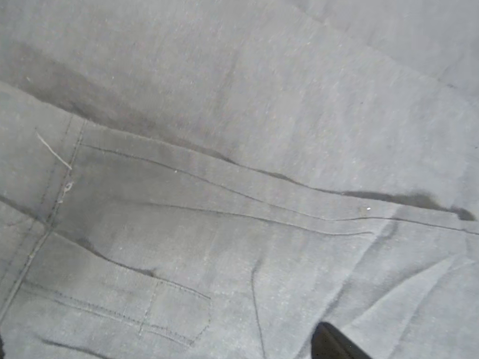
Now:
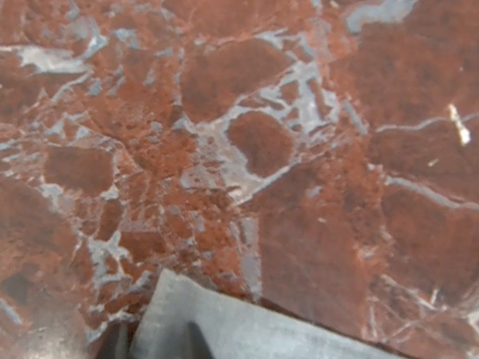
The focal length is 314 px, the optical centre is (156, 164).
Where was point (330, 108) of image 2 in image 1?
out of view
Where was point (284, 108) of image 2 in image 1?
out of view
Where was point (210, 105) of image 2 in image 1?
out of view
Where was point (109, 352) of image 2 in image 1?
on the gripper
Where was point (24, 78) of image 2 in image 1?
out of view
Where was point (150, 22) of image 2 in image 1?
out of view
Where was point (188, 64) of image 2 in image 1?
out of view
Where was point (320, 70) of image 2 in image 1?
out of view
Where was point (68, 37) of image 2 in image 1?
out of view
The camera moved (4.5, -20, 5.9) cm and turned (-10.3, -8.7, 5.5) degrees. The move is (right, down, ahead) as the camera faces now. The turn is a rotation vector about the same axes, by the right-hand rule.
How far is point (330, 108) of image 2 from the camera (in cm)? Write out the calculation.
In image 1: out of view, so can't triangulate
Estimated depth ≈ 9.3 cm
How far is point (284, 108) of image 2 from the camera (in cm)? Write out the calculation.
In image 1: out of view, so can't triangulate
Estimated depth ≈ 9.2 cm
